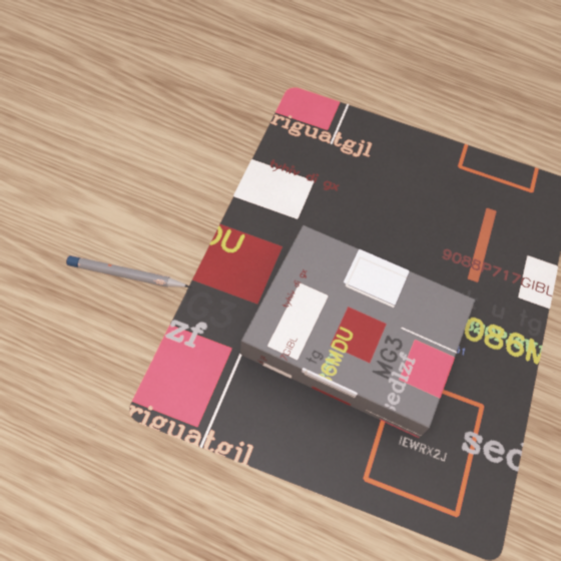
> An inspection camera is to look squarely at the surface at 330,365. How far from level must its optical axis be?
90°
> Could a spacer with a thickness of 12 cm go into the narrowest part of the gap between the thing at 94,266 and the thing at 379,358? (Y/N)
N
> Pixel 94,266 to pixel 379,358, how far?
24 cm
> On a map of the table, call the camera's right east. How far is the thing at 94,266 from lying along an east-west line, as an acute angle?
11°
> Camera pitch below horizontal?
62°
